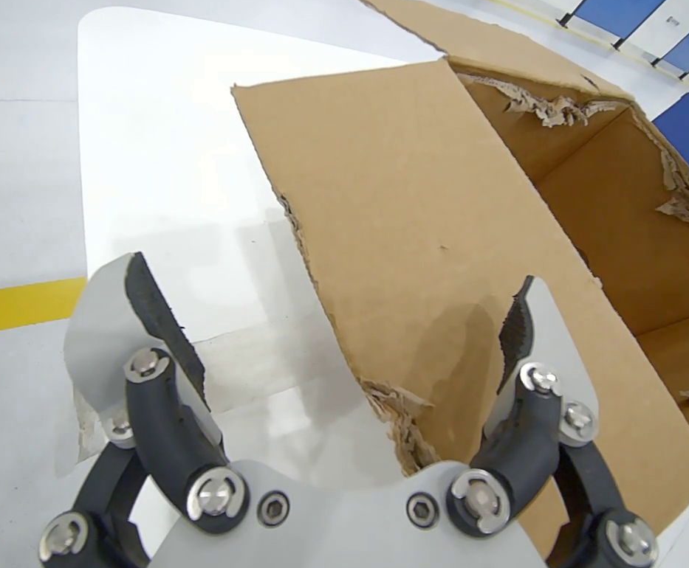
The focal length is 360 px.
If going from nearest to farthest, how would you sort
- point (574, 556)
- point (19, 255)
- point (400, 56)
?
point (574, 556) → point (19, 255) → point (400, 56)

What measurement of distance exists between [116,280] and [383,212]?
9.1cm

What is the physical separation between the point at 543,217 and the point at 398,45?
2.282m

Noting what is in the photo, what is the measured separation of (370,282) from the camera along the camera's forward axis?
0.125 meters

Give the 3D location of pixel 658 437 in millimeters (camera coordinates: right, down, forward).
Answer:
(123, 60, 133)

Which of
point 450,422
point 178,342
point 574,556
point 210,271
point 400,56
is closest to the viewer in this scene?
point 574,556

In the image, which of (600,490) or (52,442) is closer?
(600,490)

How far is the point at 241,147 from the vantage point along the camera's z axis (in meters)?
0.311

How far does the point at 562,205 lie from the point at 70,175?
45.39 inches

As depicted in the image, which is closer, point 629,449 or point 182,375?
point 182,375

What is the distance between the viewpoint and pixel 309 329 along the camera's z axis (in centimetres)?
26.2

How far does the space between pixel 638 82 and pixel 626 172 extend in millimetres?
5237

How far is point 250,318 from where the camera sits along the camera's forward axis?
0.819 ft

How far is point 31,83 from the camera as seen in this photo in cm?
97.6

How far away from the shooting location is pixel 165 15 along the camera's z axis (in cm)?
34.6

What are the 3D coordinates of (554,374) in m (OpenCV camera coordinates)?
(0.050, 0.022, 0.084)

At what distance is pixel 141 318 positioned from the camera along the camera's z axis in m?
0.084

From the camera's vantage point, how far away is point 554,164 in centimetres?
37.9

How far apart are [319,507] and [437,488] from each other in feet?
0.066

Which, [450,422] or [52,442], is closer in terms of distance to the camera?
[450,422]

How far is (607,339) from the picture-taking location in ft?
0.468

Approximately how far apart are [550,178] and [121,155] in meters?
0.436

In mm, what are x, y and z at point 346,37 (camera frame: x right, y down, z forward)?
(12, -1305, 1776)
